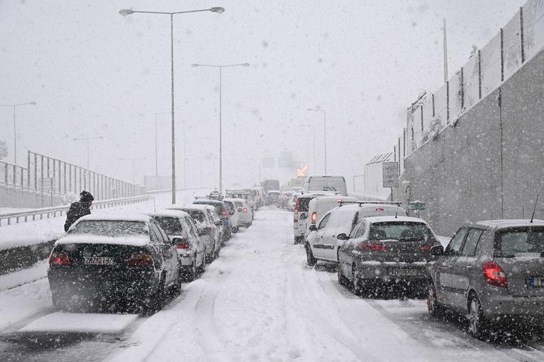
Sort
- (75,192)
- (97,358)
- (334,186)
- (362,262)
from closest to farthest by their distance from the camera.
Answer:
(97,358) < (362,262) < (334,186) < (75,192)

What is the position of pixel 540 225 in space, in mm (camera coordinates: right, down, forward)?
(3188, 528, 8484)

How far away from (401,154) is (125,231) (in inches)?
1005

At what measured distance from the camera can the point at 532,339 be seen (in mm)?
8328

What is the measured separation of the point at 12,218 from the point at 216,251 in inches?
842

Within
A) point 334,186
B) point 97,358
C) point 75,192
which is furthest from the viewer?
point 75,192

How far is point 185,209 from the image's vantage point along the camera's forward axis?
19781mm

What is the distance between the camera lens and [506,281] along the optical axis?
8.01m

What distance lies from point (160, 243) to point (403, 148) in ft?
79.8

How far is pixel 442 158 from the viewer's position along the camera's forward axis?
1021 inches

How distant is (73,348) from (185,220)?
8330 millimetres

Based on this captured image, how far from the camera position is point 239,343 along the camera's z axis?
795 centimetres

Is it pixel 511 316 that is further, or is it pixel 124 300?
pixel 124 300

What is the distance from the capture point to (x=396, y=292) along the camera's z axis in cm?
1323

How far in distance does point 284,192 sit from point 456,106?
37.6m

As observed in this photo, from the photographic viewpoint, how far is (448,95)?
82.7 ft

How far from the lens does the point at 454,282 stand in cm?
928

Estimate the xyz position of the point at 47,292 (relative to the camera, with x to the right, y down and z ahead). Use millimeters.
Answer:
(-3702, 1843, 11789)

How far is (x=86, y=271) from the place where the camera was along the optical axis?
32.6 feet

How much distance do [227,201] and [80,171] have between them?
22527mm

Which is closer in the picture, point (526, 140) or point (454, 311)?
point (454, 311)

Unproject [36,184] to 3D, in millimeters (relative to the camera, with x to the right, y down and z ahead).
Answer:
(-14548, 231, 44188)

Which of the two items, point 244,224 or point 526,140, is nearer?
point 526,140
